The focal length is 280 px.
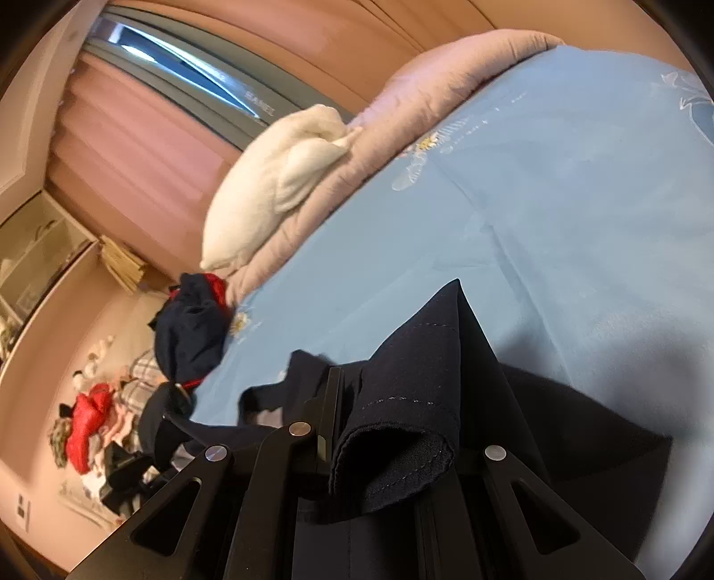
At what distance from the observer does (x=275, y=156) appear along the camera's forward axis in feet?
1.854

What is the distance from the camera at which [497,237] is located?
0.187 metres

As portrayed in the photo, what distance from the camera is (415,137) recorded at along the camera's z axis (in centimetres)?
48.6

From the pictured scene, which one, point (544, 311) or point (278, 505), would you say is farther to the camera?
point (544, 311)

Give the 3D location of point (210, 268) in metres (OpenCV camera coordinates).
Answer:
(-0.439, -0.109, 0.756)

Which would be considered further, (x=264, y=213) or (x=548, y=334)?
(x=264, y=213)

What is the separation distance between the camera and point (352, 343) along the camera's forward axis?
256 millimetres

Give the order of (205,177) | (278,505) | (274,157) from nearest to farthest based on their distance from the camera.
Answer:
1. (278,505)
2. (274,157)
3. (205,177)

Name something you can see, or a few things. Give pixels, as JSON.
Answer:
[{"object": "floor", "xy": [56, 513]}]

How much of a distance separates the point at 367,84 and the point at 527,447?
4.493ft

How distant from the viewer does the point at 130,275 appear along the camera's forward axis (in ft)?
4.348

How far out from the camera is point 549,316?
0.127 metres

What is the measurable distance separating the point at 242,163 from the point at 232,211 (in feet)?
0.421

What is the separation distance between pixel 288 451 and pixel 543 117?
376 mm

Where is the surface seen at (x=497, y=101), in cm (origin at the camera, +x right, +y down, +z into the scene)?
(22.4, -32.3, 31.1)

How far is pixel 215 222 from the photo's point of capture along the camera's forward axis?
2.211ft

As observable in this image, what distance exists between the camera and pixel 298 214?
62.2cm

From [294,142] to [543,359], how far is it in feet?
2.083
